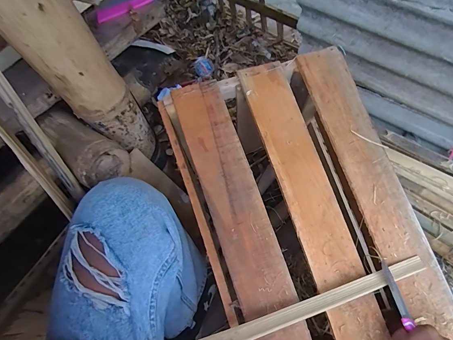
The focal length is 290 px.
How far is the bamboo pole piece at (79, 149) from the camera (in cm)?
45.4
